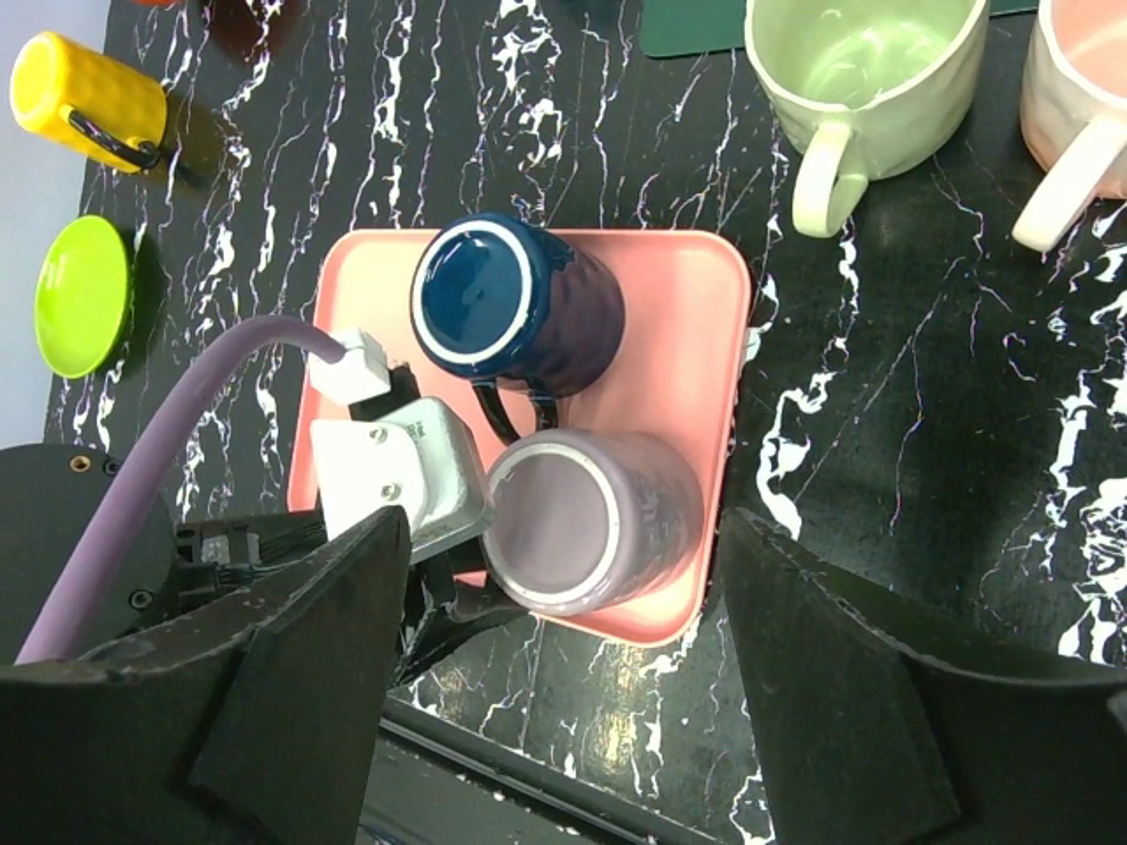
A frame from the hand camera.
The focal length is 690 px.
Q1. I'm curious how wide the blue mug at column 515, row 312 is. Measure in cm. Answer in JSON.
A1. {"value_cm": 11.2}

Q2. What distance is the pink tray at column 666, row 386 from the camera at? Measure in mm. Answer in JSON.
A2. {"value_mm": 372}

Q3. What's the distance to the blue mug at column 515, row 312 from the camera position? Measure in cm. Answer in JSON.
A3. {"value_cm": 32.0}

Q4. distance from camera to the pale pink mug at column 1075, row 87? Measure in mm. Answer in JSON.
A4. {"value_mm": 223}

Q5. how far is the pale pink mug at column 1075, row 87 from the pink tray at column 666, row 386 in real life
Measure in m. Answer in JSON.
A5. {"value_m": 0.207}

